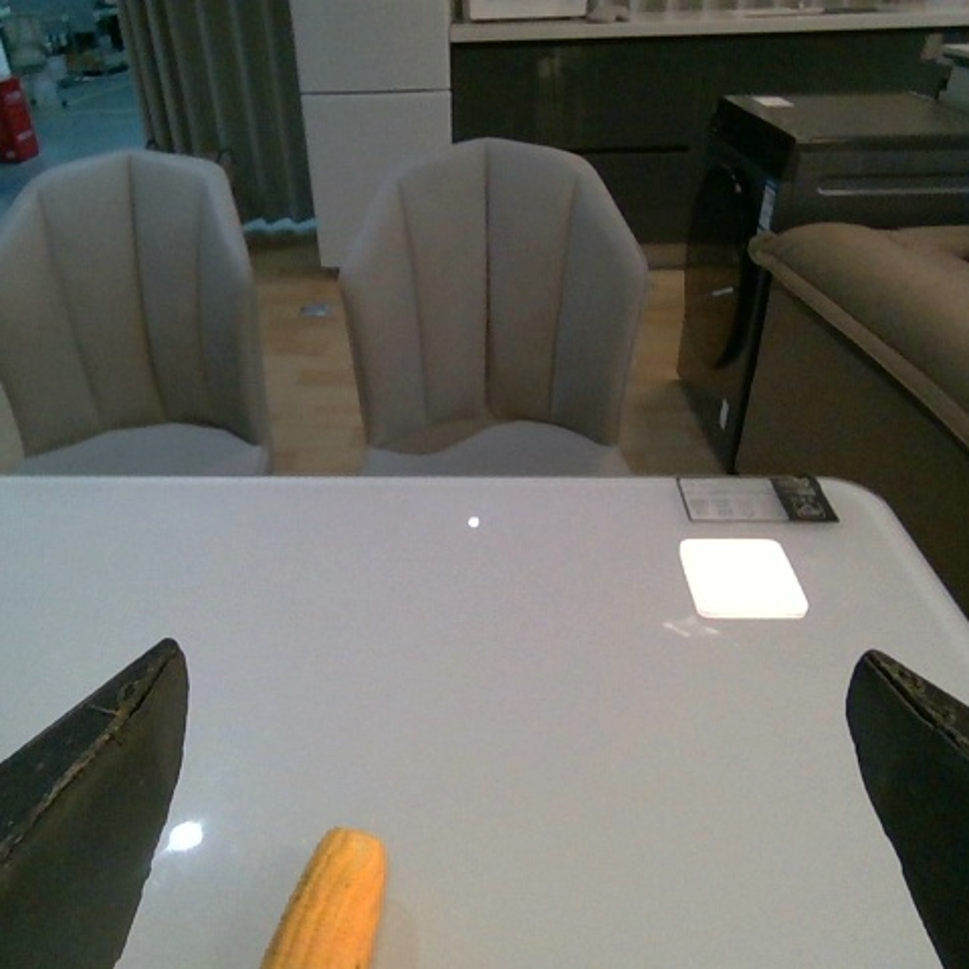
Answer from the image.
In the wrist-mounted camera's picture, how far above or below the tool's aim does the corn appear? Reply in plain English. Shift 28.9cm down to line up.
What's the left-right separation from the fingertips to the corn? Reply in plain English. Something like 6.6cm to the left.
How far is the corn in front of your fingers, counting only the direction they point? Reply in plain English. 15.5cm from the fingertips.
